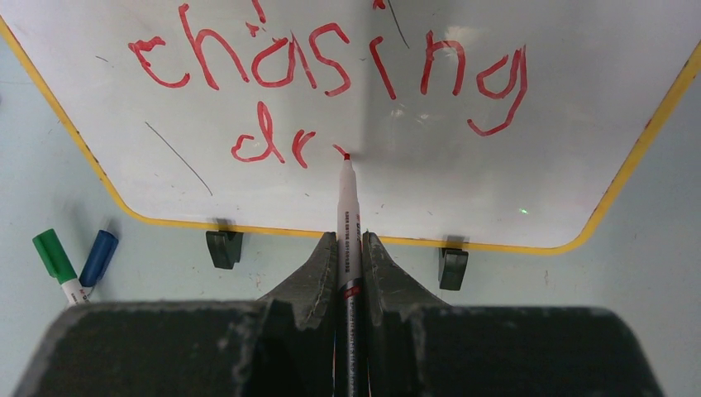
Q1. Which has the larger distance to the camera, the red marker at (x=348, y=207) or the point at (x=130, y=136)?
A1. point at (x=130, y=136)

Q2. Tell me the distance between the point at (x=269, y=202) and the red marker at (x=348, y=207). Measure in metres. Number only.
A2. 0.086

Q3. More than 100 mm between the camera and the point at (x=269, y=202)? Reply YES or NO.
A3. YES

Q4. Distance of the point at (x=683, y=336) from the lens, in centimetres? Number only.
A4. 22.3

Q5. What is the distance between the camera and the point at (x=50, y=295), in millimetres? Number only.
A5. 271

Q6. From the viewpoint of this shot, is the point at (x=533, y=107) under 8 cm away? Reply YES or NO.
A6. NO

